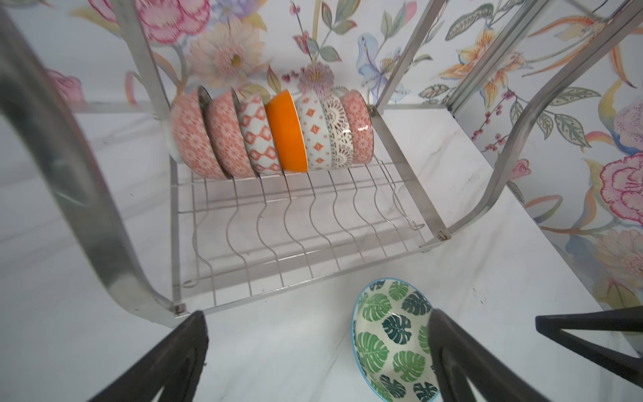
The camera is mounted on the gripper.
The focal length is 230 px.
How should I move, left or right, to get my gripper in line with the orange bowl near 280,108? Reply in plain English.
Left, judging by the image.

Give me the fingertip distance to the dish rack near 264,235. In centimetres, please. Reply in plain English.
Distance is 25.5 centimetres.

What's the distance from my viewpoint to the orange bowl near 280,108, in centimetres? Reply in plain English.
It's about 28.9 centimetres away.

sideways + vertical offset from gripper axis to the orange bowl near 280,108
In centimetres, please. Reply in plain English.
It's 4.9 centimetres to the left and 5.1 centimetres up in the gripper's frame.

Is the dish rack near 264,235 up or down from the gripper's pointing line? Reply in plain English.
In gripper coordinates, pointing straight at the dish rack near 264,235 requires the gripper to move down.

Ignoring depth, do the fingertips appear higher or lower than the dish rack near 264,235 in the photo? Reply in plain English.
The fingertips are lower in the photo.

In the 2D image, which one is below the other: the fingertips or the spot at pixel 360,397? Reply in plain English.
In the 2D image, the spot at pixel 360,397 is below the fingertips.

